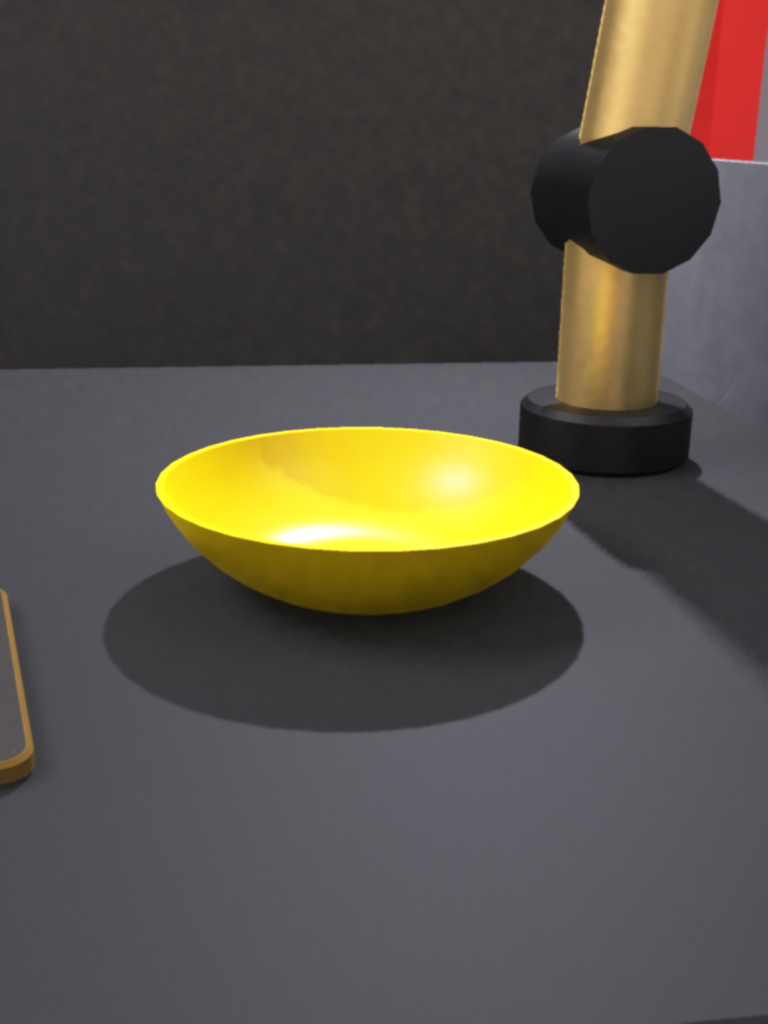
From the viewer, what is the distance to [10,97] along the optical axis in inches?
35.55

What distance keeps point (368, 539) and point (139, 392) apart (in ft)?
1.19

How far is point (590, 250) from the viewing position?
0.64m

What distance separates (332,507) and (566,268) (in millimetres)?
215

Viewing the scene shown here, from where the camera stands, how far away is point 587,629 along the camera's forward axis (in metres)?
0.46

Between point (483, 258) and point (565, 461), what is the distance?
385 millimetres

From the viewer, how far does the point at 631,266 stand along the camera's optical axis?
24.56 inches

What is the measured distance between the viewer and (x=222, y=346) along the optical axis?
0.99 meters

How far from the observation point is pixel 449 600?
17.82 inches

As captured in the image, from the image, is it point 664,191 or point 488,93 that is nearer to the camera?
point 664,191

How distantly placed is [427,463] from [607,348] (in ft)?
0.50

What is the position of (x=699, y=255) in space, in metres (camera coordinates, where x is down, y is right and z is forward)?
(-0.188, 0.232, 0.857)

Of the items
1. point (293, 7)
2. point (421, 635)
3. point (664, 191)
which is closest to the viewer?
point (421, 635)

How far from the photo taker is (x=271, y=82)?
0.93 meters

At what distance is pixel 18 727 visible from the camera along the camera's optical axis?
361 mm

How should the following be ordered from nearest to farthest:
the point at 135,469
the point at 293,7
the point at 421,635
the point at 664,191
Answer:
the point at 421,635
the point at 664,191
the point at 135,469
the point at 293,7

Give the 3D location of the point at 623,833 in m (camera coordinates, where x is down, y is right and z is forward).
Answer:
(0.090, 0.067, 0.326)

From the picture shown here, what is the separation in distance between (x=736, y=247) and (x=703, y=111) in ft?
7.78

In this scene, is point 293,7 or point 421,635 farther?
point 293,7

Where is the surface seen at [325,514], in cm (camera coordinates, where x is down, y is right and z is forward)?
(0.1, -2.8, 55.4)

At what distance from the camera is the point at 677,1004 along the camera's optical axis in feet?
0.86

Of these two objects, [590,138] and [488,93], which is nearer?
[590,138]

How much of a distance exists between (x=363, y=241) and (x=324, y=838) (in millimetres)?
727
